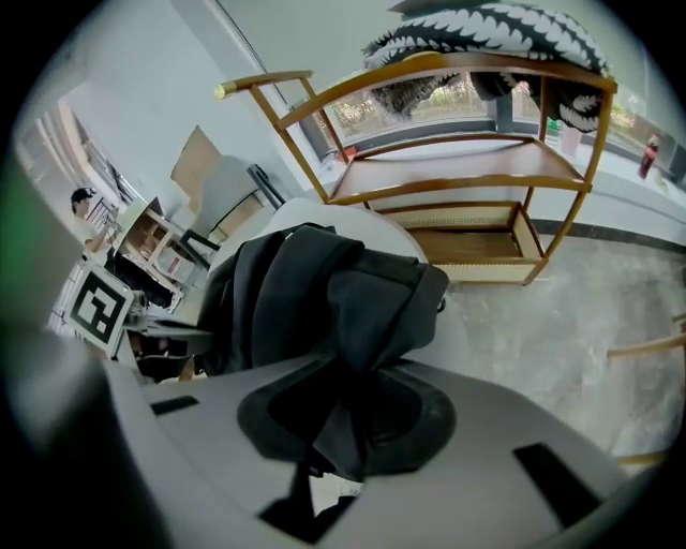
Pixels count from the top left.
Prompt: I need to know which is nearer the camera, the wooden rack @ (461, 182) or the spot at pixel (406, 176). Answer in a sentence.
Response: Of the wooden rack @ (461, 182) and the spot at pixel (406, 176), the lower depth value goes to the wooden rack @ (461, 182).

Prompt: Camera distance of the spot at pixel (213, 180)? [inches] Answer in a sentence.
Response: The spot at pixel (213, 180) lies at roughly 25.7 inches from the camera.

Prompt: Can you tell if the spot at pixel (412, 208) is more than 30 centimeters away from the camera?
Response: yep

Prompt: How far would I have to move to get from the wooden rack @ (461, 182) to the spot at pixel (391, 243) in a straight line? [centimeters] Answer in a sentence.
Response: The straight-line distance between the wooden rack @ (461, 182) and the spot at pixel (391, 243) is 19.6 centimeters.

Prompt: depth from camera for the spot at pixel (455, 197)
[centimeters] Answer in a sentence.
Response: The distance between the lens and the spot at pixel (455, 197) is 54.7 centimeters.

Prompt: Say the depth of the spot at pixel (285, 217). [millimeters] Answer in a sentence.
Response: The camera sees the spot at pixel (285, 217) at a depth of 440 millimeters.

